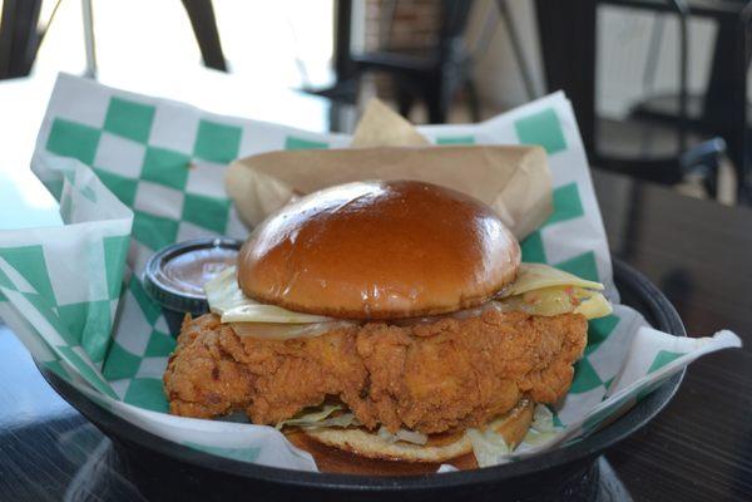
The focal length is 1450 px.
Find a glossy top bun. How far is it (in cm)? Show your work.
Pixel: (379, 251)
Opposite edges: (238, 259), (519, 249)
Size in pixels = √((519 − 238)² + (259 − 249)²) = 281 px
Actual size ≈ 10.9 cm
Depth = focal length × actual size / size in pixels = 1450 × 10.9 / 281 = 56.2 cm
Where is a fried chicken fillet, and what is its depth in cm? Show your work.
Pixel: (379, 370)
Opposite edges: (164, 378), (582, 352)
Size in pixels = √((582 − 164)² + (378 − 352)²) = 419 px
Actual size ≈ 16.0 cm
Depth = focal length × actual size / size in pixels = 1450 × 16.0 / 419 = 55.4 cm
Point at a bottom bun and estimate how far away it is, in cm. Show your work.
Pixel: (428, 451)
Opposite edges: (307, 436), (528, 428)
Size in pixels = √((528 − 307)² + (436 − 428)²) = 221 px
Actual size ≈ 8.6 cm
Depth = focal length × actual size / size in pixels = 1450 × 8.6 / 221 = 56.4 cm
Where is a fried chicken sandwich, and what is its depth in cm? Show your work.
Pixel: (386, 324)
Opposite edges: (179, 335), (608, 309)
Size in pixels = √((608 − 179)² + (335 − 309)²) = 430 px
Actual size ≈ 16.6 cm
Depth = focal length × actual size / size in pixels = 1450 × 16.6 / 430 = 56.0 cm
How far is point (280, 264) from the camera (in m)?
0.566
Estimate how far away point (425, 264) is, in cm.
55.2
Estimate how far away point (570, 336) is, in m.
0.574
